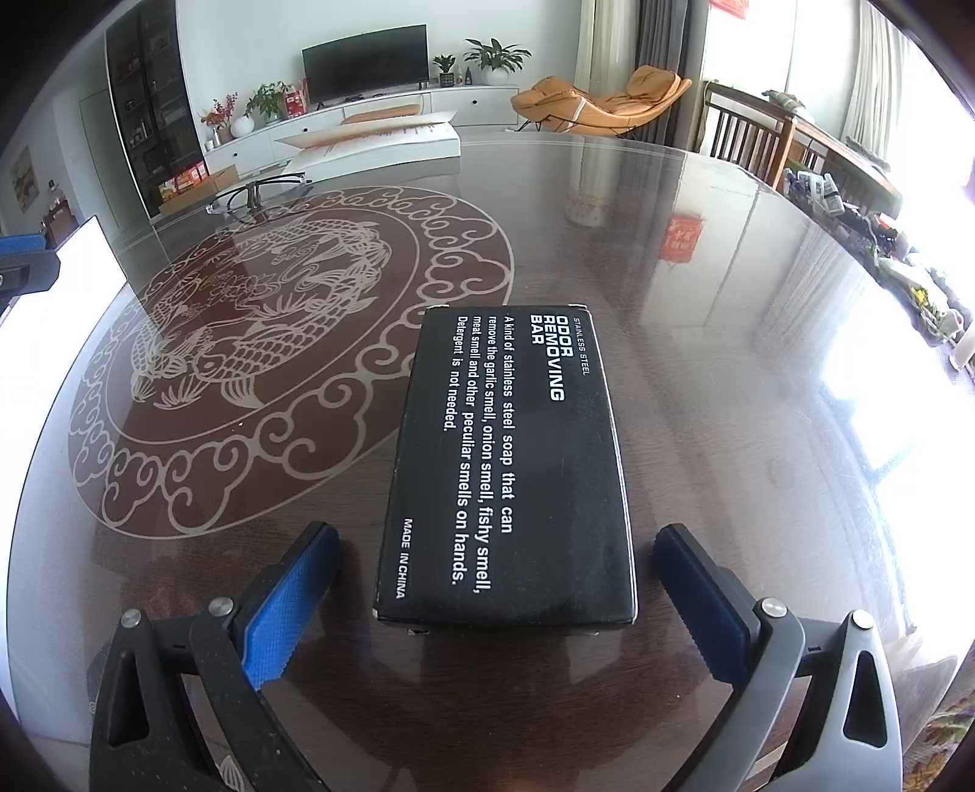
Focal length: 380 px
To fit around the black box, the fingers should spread 5.6 cm.
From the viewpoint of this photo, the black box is 8.1 cm away.
